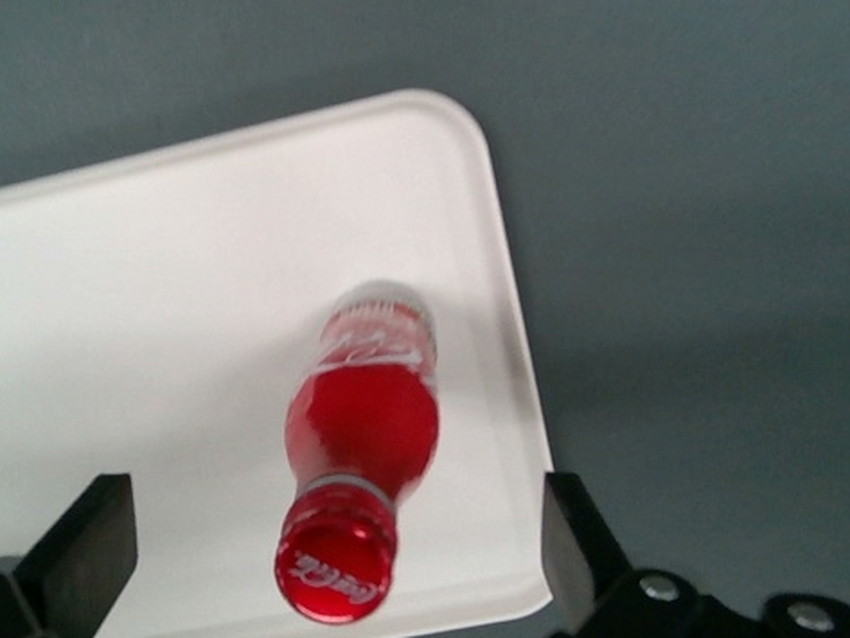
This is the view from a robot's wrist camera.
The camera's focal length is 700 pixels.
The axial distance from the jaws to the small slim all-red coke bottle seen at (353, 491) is 0.8in.
